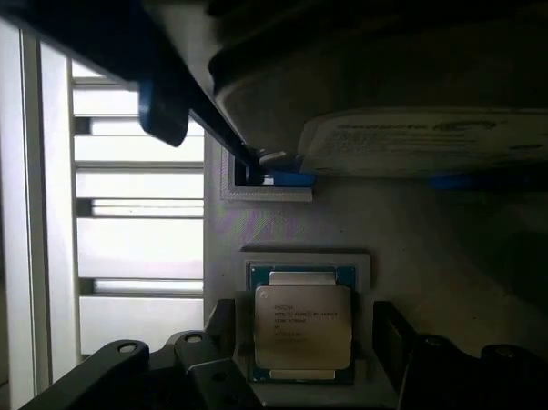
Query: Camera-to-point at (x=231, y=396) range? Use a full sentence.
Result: The camera is separated from the point at (x=231, y=396) by 7.3 cm.
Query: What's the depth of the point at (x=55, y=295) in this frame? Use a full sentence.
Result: The camera's distance to the point at (x=55, y=295) comes out to 17.9 cm.
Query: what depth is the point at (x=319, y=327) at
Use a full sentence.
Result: The point at (x=319, y=327) is at a depth of 15.3 cm.
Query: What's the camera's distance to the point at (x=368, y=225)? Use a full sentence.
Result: The scene depth at the point at (x=368, y=225) is 16.4 cm.
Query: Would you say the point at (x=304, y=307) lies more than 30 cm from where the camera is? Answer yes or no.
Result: No.
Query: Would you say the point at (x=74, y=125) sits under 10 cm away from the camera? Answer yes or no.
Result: No.
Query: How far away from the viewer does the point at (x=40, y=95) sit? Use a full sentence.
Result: The distance from the camera to the point at (x=40, y=95) is 17.5 cm.
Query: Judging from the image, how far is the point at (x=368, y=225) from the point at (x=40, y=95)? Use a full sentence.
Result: The point at (x=368, y=225) and the point at (x=40, y=95) sit about 17.0 cm from each other.
